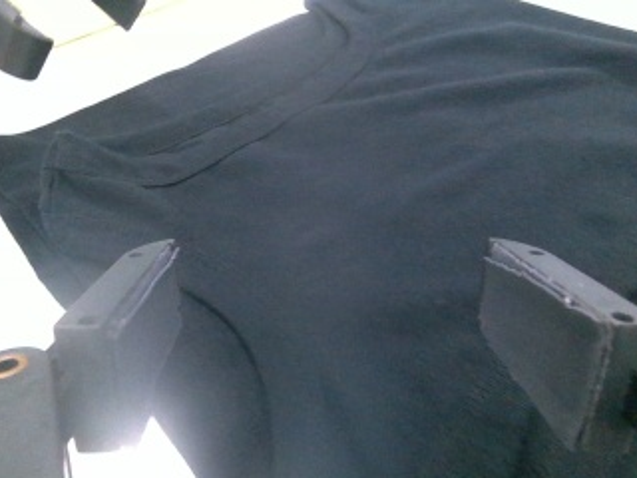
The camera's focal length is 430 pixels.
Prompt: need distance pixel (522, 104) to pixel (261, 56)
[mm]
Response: Around 160 millimetres.

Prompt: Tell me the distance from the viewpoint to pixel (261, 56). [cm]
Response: That's 28.2 centimetres.

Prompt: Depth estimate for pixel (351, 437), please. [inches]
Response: About 5.1 inches from the camera.

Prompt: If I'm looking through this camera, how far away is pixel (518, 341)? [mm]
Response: 89 millimetres, roughly.

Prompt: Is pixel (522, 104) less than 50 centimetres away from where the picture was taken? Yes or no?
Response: Yes

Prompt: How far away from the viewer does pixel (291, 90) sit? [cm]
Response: Its depth is about 25.2 centimetres.

